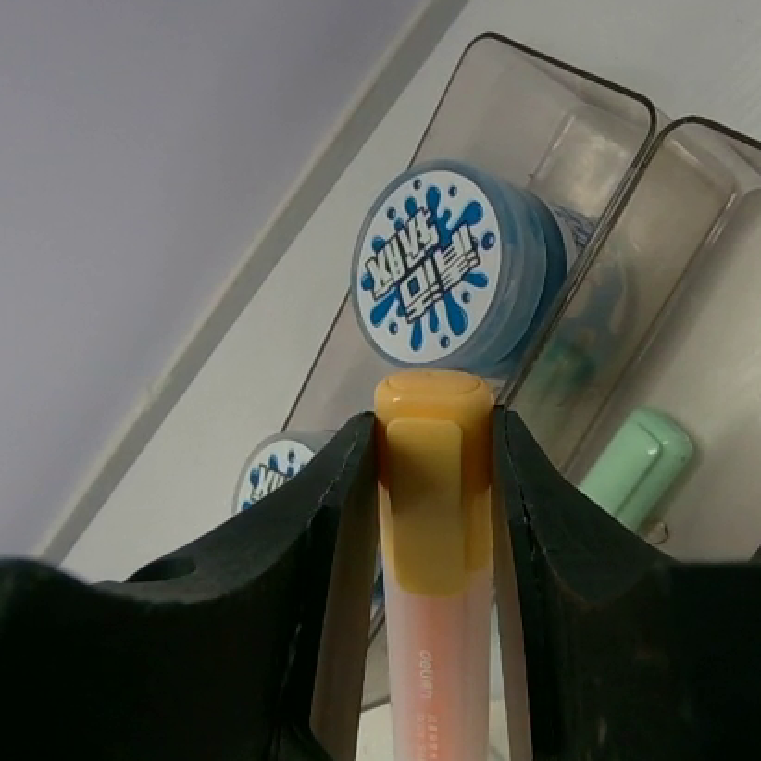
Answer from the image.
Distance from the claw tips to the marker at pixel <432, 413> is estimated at 0.018 metres.
